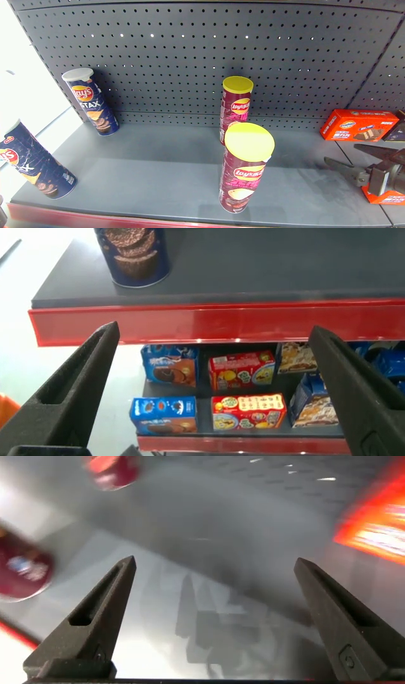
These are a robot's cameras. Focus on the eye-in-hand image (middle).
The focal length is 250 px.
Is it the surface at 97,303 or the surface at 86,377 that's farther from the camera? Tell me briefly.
the surface at 97,303

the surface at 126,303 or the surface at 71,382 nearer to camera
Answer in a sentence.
The surface at 71,382 sits closer.

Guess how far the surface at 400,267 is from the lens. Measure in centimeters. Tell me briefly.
Somewhere near 25.6 cm.

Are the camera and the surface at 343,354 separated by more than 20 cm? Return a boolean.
False

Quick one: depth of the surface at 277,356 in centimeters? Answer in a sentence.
It's 54.7 cm away.

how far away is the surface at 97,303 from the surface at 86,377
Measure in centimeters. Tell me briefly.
17.0 cm

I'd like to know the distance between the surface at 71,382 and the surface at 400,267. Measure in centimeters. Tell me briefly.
Close to 31.6 cm.

